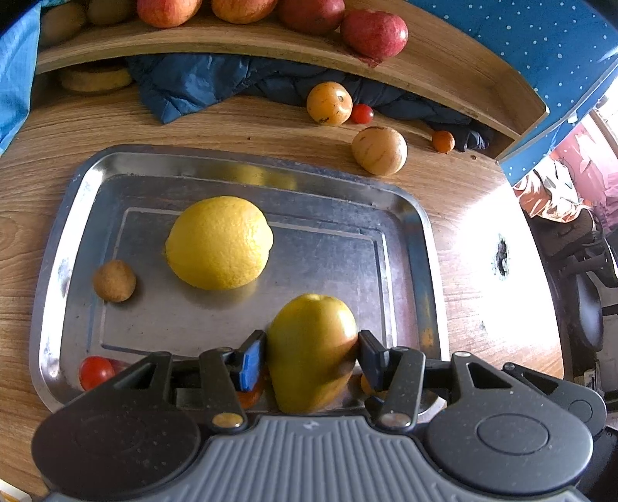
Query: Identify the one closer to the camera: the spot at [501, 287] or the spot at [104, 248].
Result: The spot at [104, 248] is closer.
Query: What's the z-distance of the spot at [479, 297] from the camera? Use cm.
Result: I'd say 25.2 cm.
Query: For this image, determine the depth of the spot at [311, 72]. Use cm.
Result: I'd say 24.2 cm.
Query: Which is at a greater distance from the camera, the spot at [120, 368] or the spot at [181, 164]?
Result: Looks like the spot at [181, 164].
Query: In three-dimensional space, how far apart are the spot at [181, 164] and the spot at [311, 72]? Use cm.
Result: About 16.2 cm.
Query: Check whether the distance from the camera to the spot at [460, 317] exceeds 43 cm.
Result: no
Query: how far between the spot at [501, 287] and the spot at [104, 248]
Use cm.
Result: My estimate is 37.6 cm.
